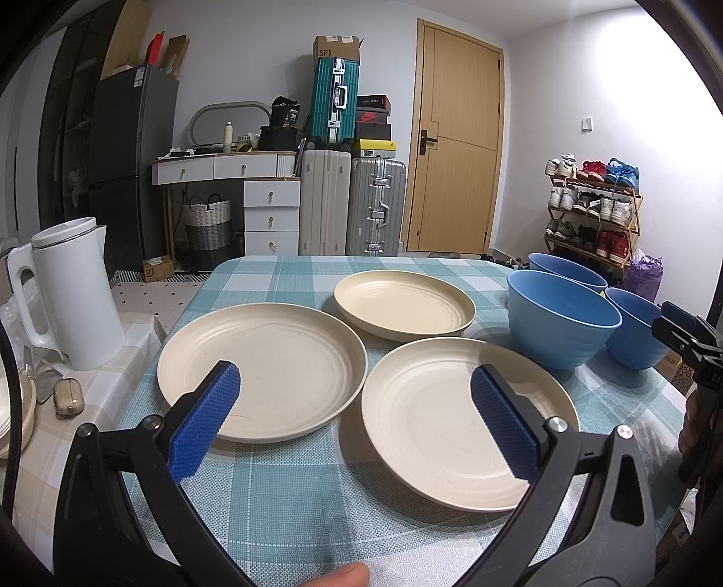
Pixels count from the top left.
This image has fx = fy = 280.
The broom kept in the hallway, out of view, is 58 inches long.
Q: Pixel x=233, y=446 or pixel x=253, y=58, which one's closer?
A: Pixel x=233, y=446
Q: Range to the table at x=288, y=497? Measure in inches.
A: 5.3 inches
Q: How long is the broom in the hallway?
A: The broom in the hallway is 58 inches long.
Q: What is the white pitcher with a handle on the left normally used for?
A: It is normally used for holding and pouring drinks such as water.
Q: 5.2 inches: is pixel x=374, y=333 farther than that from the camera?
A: Yes
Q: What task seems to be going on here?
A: Someone seems to be handling or arranging the plates and bowls on the table with hand-held grippers.
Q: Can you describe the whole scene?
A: A table with a blue-green and white checked cloth holds three cream plates and several blue bowls, with black gripper jaws with blue pads in front. A white pitcher stands on the left. Behind the table are a white dressing table, stacked suitcases, a wooden door and a rack of shoes.
